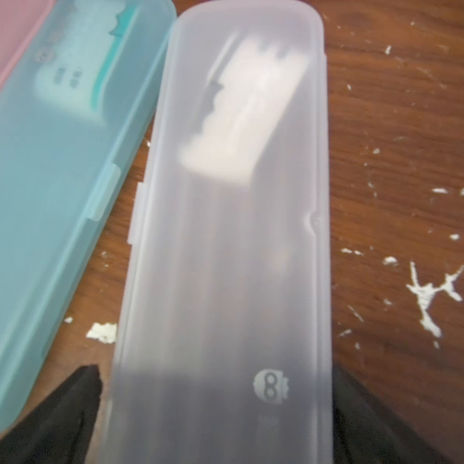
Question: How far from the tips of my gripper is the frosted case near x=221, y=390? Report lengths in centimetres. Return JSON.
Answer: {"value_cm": 0.9}

